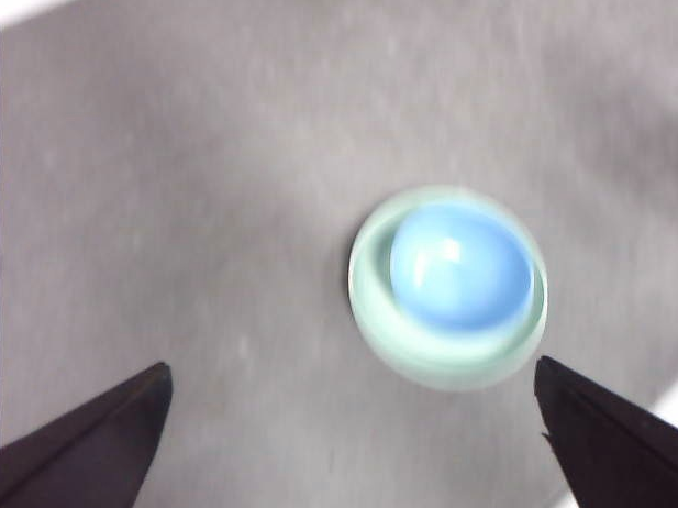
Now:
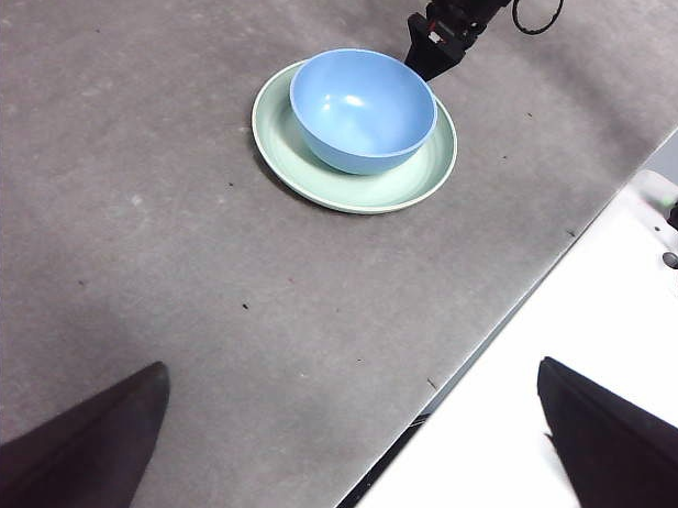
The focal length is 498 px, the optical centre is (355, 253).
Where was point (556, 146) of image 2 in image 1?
[653, 293]
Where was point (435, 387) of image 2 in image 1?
out of view
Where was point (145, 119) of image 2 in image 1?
[253, 257]
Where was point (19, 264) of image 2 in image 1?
hidden
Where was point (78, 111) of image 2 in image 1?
[196, 248]
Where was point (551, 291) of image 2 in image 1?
hidden
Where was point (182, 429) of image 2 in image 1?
out of view
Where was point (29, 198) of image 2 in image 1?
[156, 343]
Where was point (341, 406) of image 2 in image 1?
out of view
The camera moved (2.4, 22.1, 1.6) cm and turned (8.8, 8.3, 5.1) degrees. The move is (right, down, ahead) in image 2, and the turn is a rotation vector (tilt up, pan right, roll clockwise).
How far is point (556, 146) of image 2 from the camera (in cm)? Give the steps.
In image 1: (653, 293)
Lens distortion: small
Without the rotation = (653, 293) rotated by (-8.8, -8.3, -5.1) degrees = (572, 343)
Disparity in y = 343 - 146 = 197 px
Pixels from centre = 343 - 253 = 90 px
Depth = (focal length * move down - pixels from centre * move ahead) / disparity = (498 * 22.1 - 90 * 1.6) / 197 = (11005.8 - 144) / 197 = 10861.8 / 197 = 55.1 cm
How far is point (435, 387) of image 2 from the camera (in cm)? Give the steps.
In image 1: out of view, so can't triangulate
Depth by eye ≈ 38.6 cm
